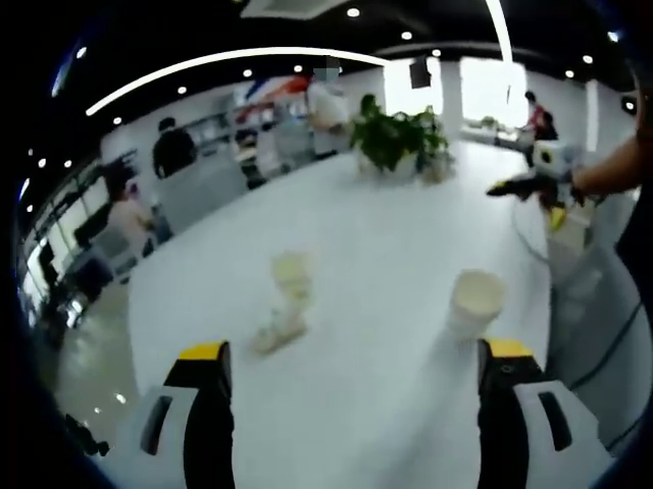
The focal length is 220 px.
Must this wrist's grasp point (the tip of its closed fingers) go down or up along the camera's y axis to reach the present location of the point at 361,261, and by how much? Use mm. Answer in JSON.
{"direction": "up", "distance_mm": 28}

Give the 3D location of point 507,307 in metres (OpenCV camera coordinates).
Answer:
(0.280, 0.099, 0.296)

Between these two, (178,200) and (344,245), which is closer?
(344,245)

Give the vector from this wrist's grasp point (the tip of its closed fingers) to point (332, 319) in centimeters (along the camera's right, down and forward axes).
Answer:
(-2.3, 6.3, 22.2)

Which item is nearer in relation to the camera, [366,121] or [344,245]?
[344,245]

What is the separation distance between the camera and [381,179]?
2.778ft

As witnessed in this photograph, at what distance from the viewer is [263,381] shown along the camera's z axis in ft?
0.858

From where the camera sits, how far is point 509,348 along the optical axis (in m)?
0.071

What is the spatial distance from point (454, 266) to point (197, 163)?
1090mm

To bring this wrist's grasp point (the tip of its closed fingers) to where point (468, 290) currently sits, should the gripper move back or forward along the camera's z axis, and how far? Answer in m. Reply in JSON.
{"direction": "forward", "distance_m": 0.103}

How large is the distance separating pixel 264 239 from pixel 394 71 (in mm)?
6039

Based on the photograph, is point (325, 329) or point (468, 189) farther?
point (468, 189)

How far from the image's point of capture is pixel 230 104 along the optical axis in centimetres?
357.3

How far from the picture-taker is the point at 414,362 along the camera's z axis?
0.867 ft

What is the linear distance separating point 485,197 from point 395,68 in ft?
18.950

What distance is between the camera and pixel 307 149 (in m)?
2.424

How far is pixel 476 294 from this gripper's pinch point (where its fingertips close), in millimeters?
181

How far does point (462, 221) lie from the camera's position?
52.7 centimetres

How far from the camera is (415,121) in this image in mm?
648

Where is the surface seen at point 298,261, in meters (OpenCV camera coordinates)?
(-0.080, 0.017, 0.350)

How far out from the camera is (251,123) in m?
4.121

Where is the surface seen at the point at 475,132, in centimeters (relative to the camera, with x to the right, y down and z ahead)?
(190.5, -175.2, 246.7)

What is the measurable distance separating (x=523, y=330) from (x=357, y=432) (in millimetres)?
297

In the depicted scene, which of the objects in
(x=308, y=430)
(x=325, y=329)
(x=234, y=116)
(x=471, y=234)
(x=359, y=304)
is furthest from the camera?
(x=234, y=116)

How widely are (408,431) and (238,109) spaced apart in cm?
564.2

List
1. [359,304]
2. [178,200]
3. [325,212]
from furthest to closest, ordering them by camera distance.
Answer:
[178,200] > [325,212] > [359,304]

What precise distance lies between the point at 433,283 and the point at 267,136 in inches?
101.44
